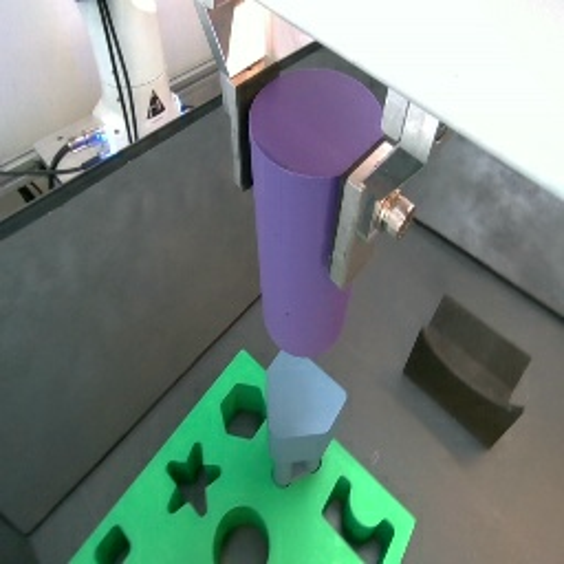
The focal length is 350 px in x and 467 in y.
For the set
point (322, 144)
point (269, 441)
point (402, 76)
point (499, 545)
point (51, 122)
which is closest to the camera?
point (402, 76)

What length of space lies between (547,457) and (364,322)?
24.6cm

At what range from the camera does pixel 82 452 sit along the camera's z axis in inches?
15.23

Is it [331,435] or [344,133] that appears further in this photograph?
[331,435]

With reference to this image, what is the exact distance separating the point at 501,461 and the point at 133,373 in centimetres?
45.0

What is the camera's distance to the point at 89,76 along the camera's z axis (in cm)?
83.9

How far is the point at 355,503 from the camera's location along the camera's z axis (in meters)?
0.336

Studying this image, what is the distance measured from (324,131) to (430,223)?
1.778 ft

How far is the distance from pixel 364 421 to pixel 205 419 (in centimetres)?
19.7

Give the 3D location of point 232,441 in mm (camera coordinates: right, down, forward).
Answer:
(-45, 125, 365)

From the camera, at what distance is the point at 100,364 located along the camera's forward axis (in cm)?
40.0

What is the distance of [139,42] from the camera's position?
20.81 inches

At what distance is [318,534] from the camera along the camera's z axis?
32.2 cm

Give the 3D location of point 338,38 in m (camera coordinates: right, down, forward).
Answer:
(0.015, -0.045, 0.084)

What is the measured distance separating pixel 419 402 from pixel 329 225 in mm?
381

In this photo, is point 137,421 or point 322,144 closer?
point 322,144

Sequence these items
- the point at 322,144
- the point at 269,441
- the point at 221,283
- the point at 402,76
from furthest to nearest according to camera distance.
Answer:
the point at 221,283, the point at 269,441, the point at 322,144, the point at 402,76

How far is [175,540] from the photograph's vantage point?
1.040 feet

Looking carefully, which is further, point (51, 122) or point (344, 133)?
point (51, 122)

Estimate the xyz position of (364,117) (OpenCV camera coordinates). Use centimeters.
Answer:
(3.4, -4.7, 12.9)

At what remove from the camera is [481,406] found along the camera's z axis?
1.301ft

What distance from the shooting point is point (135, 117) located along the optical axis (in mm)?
567

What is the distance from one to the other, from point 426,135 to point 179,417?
40.5cm
